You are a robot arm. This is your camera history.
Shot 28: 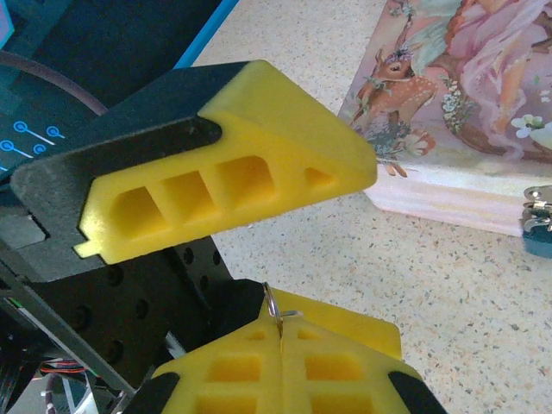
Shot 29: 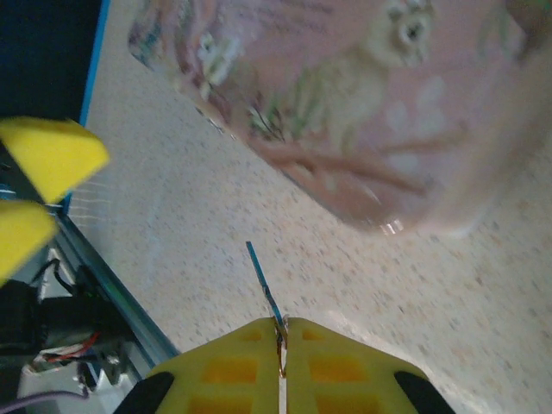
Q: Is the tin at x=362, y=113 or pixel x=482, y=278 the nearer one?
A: tin at x=362, y=113
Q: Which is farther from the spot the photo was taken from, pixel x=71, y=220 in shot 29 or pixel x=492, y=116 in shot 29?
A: pixel x=71, y=220 in shot 29
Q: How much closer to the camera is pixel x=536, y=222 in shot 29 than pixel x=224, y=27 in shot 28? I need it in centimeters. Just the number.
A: 42.5
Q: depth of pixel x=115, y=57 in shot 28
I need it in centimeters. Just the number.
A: 57.3
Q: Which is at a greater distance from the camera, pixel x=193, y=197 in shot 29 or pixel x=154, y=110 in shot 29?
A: pixel x=154, y=110 in shot 29
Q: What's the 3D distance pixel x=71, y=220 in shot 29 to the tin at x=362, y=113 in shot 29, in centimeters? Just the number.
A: 62.7
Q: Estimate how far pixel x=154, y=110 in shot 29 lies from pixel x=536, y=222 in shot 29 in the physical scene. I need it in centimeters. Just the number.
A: 38.2
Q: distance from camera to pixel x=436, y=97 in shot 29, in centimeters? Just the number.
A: 8.9
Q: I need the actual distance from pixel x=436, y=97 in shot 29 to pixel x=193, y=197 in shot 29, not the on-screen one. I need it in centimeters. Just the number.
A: 26.4
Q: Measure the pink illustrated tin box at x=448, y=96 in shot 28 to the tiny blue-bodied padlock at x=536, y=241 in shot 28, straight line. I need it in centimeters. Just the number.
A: 9.0
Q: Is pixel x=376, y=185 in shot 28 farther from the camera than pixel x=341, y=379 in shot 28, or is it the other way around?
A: pixel x=376, y=185 in shot 28
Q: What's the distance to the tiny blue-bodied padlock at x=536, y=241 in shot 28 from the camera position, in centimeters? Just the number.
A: 17.4
